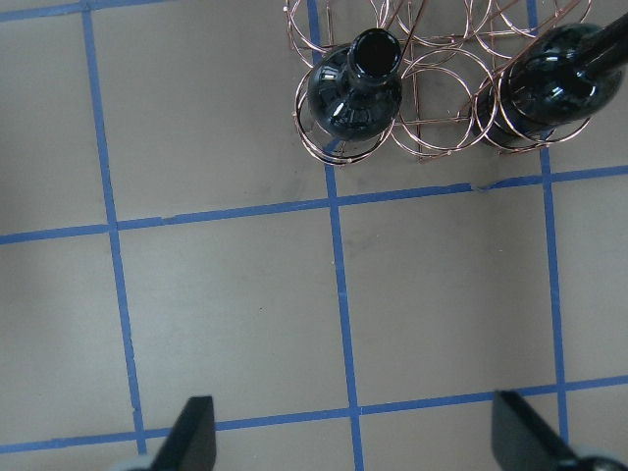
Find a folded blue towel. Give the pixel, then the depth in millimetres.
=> I can't see the folded blue towel here.
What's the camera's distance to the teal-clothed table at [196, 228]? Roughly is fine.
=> This image doesn't seem to have a teal-clothed table in it.
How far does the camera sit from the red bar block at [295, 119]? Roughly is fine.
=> I can't answer that: there isn't a red bar block in the photo.
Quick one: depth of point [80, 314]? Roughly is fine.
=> approx. 510 mm
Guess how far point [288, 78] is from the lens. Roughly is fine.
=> approx. 494 mm
